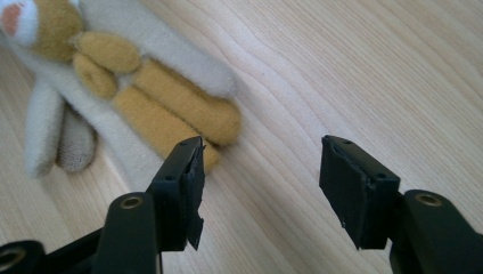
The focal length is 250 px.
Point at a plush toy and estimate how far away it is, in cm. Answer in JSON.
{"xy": [148, 88], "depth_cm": 15.0}
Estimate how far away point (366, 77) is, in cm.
17.2
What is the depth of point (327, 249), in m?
0.14
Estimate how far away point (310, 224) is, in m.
0.15
